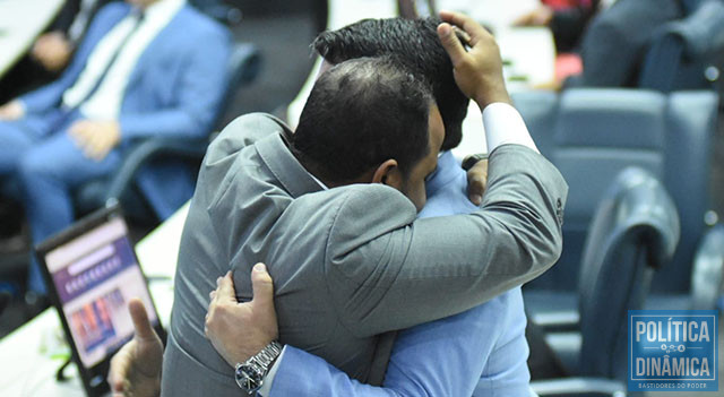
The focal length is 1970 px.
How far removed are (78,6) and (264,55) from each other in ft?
10.5

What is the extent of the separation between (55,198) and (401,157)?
15.5 feet

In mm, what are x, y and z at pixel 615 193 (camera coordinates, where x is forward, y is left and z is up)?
(4453, -575, 10)

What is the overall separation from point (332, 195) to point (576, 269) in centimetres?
349

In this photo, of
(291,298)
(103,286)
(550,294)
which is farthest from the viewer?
(550,294)

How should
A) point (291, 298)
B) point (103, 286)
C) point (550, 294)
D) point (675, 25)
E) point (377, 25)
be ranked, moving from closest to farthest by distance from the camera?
1. point (291, 298)
2. point (377, 25)
3. point (103, 286)
4. point (550, 294)
5. point (675, 25)

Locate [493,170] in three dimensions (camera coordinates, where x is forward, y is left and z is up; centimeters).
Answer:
(241, -16, 3)

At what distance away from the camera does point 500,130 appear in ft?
8.16

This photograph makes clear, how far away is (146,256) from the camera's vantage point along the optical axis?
468 centimetres

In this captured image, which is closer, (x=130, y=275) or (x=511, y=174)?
(x=511, y=174)

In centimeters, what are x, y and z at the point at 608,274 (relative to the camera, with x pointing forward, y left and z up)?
(396, -50, -15)

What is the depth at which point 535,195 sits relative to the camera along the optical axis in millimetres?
2324

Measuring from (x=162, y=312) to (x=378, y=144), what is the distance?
1989mm

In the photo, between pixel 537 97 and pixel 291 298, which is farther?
pixel 537 97

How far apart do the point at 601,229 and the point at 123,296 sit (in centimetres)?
127

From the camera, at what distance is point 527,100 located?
18.4 ft

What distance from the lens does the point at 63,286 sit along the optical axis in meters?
3.45

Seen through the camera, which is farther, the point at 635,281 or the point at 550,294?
the point at 550,294

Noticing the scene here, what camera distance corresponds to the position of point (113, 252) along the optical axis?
3715 millimetres

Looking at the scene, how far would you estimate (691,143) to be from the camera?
5.33m

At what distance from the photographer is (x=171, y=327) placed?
2.72 metres

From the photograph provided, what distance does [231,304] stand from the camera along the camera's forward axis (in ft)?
7.54

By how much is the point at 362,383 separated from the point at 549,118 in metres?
3.37
